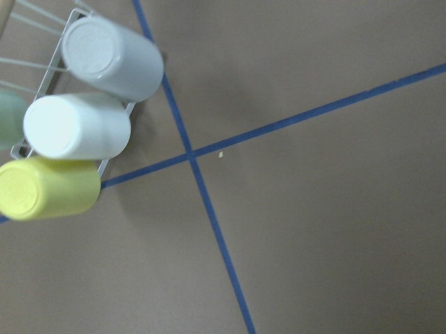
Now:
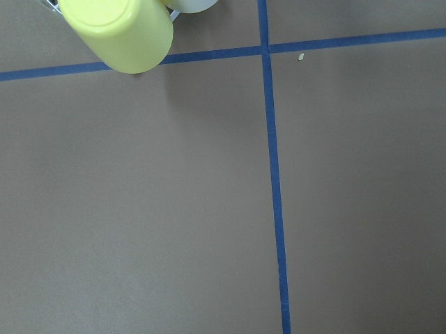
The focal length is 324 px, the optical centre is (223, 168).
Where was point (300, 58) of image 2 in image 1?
[220, 155]
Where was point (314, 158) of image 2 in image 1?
[254, 236]
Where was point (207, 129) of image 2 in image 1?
[160, 230]
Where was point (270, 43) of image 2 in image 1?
[193, 149]
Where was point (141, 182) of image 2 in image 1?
[118, 283]
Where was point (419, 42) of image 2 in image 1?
[318, 117]
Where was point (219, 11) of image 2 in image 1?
[147, 133]
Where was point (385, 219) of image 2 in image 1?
[332, 278]
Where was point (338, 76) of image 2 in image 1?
[256, 163]
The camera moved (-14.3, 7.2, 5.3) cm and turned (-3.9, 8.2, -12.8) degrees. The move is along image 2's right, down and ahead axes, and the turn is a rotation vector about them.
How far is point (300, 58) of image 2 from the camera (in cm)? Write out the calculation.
In image 1: (220, 155)
Lens distortion: small
With the camera's turn undone = (220, 155) rotated by (3.9, -8.2, 12.8) degrees = (179, 127)
Shift in x = 179 - 300 = -121 px
Pixels from centre = 179 - 223 = -44 px
Depth = (focal length * move right - pixels from centre * move ahead) / shift = (324 * (-14.3) - (-44) * 5.3) / (-121) = (-4633.2 - (-233.2)) / (-121) = -4400 / (-121) = 36.4 cm
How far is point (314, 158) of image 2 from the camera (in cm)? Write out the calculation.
In image 1: (254, 236)
Lens distortion: small
With the camera's turn undone = (254, 236) rotated by (3.9, -8.2, 12.8) degrees = (195, 213)
Shift in x = 195 - 314 = -119 px
Pixels from centre = 195 - 223 = -28 px
Depth = (focal length * move right - pixels from centre * move ahead) / shift = (324 * (-14.3) - (-28) * 5.3) / (-119) = (-4633.2 - (-148.4)) / (-119) = -4484.8 / (-119) = 37.7 cm
